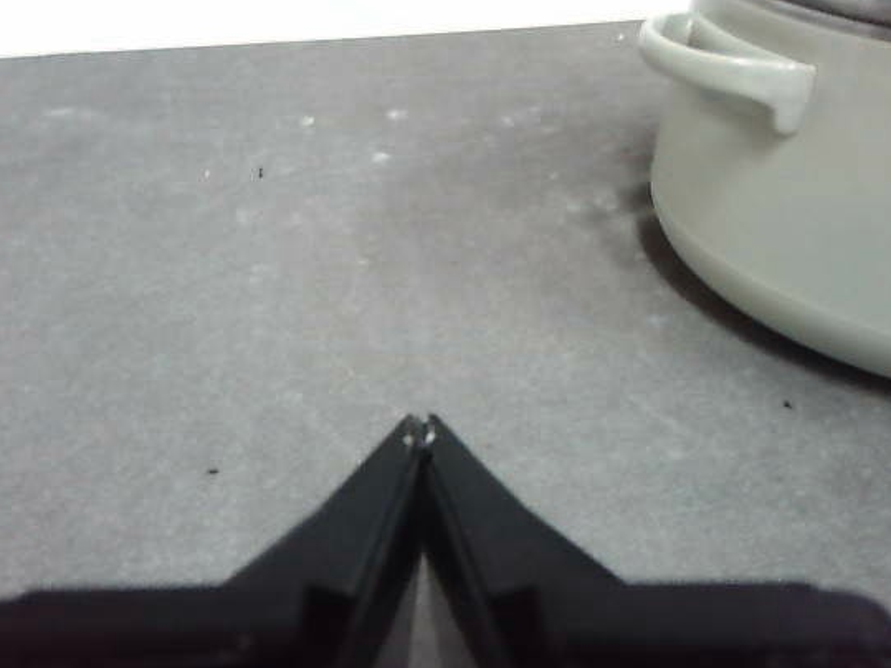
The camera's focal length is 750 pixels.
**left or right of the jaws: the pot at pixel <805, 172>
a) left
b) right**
b

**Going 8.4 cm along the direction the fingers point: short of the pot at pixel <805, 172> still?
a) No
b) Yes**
b

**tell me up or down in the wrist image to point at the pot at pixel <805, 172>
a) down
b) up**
b

